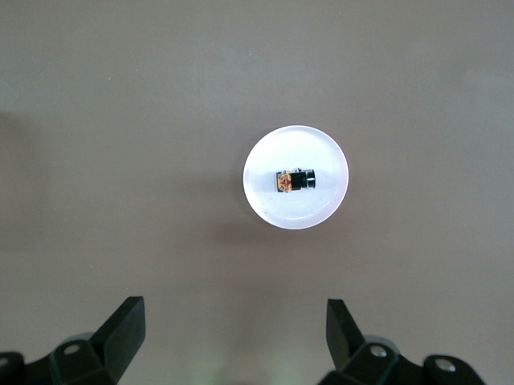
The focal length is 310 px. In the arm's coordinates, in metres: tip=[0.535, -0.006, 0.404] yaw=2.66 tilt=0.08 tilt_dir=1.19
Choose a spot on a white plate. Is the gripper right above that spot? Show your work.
White plate: at (290, 147)
Spot straight below the gripper: (248, 184)
Offset right in the picture ≈ 0.074 m
Offset up in the picture ≈ 0.064 m
Picture right, in the arm's axes = (cos(yaw), sin(yaw)) = (cos(2.66), sin(2.66)) = (-0.886, 0.463)
Picture up, in the arm's axes = (-sin(yaw), cos(yaw)) = (-0.463, -0.886)
Move = offset right × picture right + offset up × picture up = 0.074 × (-0.886, 0.463) + 0.064 × (-0.463, -0.886) = (-0.095, -0.022) m
Target = tip + move = (0.535, -0.006) + (-0.095, -0.022) = (0.440, -0.028) m
Length of the move = √((-0.095)² + (-0.022)²) = 0.098 m
Lined up (within 0.02 m)? 0.098 ≥ 0.02, so no
